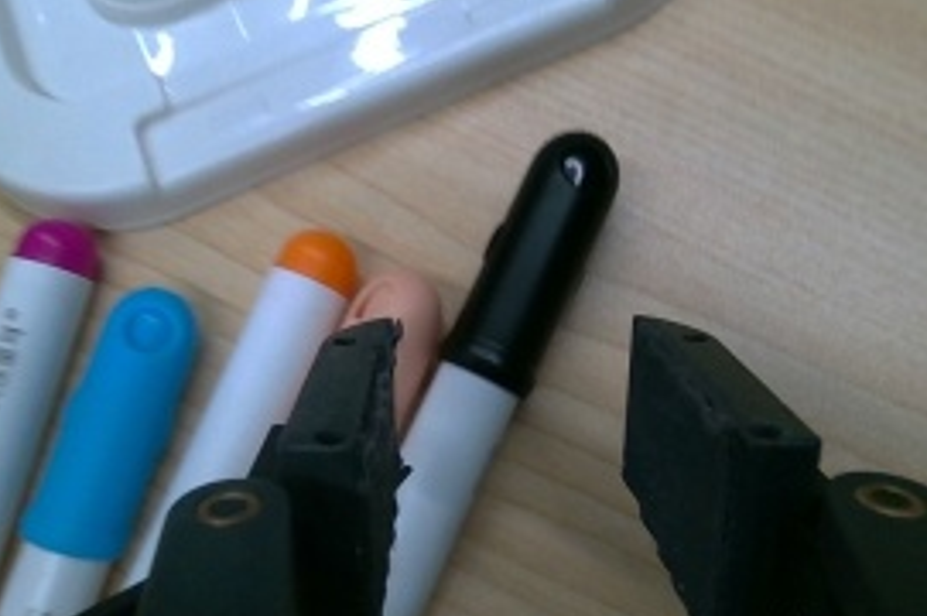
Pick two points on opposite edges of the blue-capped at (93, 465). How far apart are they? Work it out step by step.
Actual span ~ 1.8 cm
Edge pixels: (49, 448), (148, 487)
Span in pixels = sqrt((148 - 49)**2 + (487 - 448)**2) = 106 px
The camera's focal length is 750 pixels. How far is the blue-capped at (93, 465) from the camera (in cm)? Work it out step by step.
Depth = focal length * actual span / span in pixels = 750 * 1.8 / 106 = 12.7 cm
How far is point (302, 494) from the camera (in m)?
0.070
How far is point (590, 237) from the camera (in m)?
0.129
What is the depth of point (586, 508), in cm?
13.0
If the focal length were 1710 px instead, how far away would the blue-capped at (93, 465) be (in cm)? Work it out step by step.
Depth = focal length * actual span / span in pixels = 1710 * 1.8 / 106 = 29.0 cm
